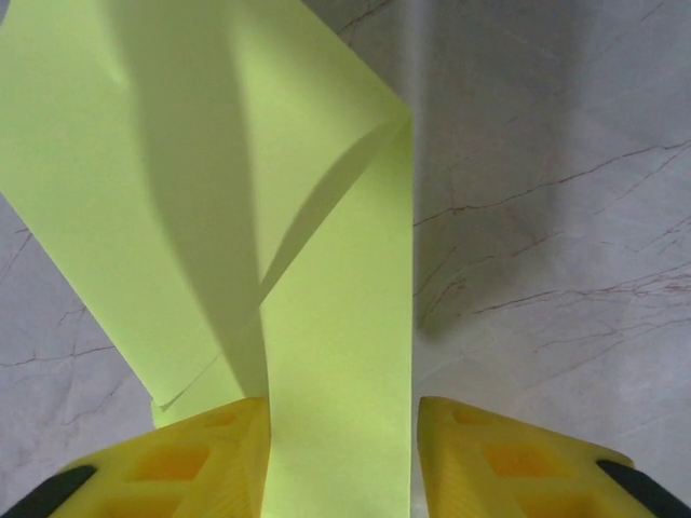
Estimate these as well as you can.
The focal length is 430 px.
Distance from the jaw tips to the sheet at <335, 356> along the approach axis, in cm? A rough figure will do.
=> 1 cm
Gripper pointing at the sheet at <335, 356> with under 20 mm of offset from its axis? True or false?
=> true
